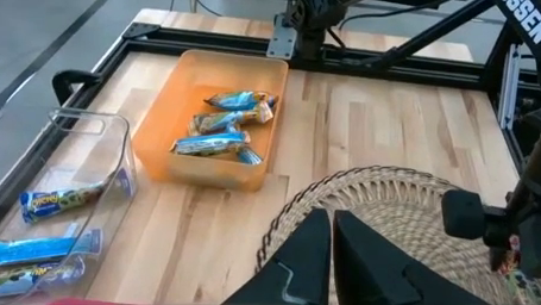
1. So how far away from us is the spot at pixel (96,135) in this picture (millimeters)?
approximately 627 mm
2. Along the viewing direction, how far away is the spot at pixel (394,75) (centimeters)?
approximately 74.6 cm
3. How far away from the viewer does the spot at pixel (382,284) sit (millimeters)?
approximately 63 mm
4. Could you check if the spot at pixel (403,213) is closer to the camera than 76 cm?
yes
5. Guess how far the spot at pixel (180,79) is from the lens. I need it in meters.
approximately 0.673 m
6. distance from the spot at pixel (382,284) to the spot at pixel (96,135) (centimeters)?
approximately 63.7 cm
